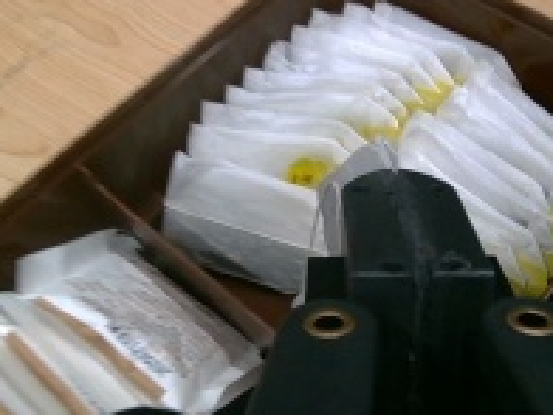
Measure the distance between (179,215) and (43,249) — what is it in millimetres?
43

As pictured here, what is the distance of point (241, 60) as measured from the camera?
0.211 metres

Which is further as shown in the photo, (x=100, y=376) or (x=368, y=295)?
(x=100, y=376)

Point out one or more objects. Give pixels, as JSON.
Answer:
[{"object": "white packet", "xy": [339, 190]}]

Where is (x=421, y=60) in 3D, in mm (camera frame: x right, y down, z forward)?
(52, -52, 212)

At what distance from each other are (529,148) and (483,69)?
0.034m

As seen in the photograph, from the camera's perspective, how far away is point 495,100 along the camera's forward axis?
19.8 centimetres

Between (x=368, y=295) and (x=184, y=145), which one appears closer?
(x=368, y=295)

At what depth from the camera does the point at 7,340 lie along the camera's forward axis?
0.553 ft

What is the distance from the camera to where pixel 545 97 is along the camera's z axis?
20.4 centimetres

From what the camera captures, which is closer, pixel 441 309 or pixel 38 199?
pixel 441 309

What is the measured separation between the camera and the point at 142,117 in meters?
0.192

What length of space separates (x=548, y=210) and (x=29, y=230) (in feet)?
0.500

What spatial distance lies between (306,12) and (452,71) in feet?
0.187

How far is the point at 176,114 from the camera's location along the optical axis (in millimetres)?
202

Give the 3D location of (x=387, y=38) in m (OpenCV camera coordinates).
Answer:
(0.041, -0.061, 0.216)

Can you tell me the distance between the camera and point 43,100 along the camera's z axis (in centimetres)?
27.7

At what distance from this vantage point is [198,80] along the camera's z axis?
0.661 ft
